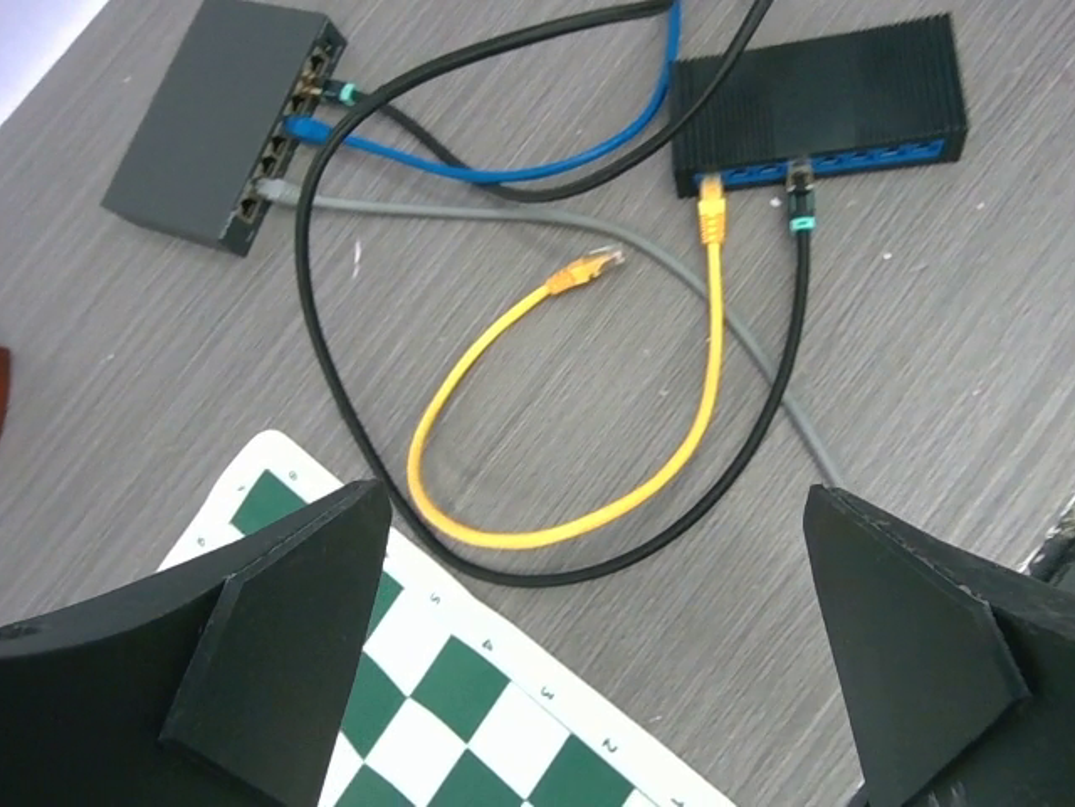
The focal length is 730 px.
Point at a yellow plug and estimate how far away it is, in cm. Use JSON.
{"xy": [600, 259], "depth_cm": 37.5}
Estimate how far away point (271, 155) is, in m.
0.44
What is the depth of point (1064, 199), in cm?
34.0
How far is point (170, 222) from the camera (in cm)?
43.5
